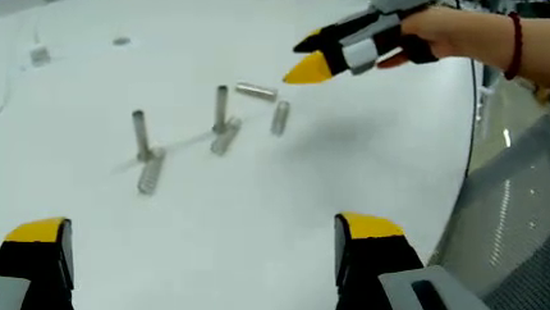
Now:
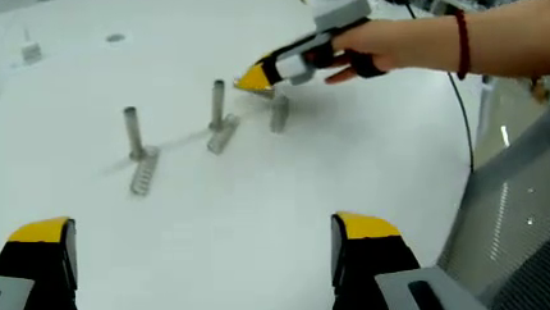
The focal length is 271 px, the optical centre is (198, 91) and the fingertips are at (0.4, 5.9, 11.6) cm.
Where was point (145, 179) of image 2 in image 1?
[151, 180]
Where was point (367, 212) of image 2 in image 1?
[370, 212]
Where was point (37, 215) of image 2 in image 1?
[38, 215]
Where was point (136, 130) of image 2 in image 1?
[143, 132]
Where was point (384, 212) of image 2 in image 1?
[386, 212]
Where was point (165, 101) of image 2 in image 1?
[170, 105]
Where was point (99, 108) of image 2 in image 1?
[106, 111]
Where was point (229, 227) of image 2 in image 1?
[231, 225]
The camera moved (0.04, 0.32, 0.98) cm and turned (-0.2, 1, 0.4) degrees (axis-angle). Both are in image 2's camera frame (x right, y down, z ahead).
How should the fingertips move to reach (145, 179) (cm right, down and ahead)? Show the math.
Match in image 1: (151, 180)
Lens distortion: small
Corrected for the turn = (151, 180) rotated by (0.2, -1, -0.4) degrees = (147, 180)
Parallax in x = 147 − 145 = 2 px, too small to triangulate
Depth by eye ≈ 23.5 cm
Right of the camera ≈ -4.8 cm
Down from the camera ≈ 8.0 cm
Offset = (right, down, depth) − fingertips = (-4.8, 8.0, 23.5) − (0.4, 5.9, 11.6) = (-5.2, 2.1, 11.9) cm
Between the fingers? no
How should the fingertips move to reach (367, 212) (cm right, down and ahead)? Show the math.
Match in image 1: (370, 212)
Lens distortion: too large to triangulate
Depth by eye ≈ 19.6 cm
Right of the camera ≈ 15.6 cm
Down from the camera ≈ 11.0 cm
Offset = (right, down, depth) − fingertips = (15.6, 11.0, 19.6) − (0.4, 5.9, 11.6) = (15.2, 5.1, 8.0) cm
Between the fingers? no
